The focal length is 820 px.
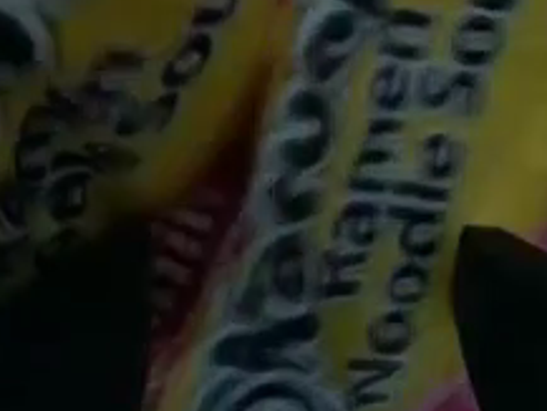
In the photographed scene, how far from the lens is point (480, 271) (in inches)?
3.82

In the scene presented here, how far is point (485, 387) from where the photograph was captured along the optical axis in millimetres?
98

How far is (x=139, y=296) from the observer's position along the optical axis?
0.297 ft

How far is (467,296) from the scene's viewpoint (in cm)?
10.1

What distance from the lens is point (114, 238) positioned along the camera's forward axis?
0.095 m

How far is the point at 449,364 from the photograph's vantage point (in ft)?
0.394

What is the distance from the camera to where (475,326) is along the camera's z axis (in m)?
0.099

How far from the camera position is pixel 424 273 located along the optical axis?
0.116 meters
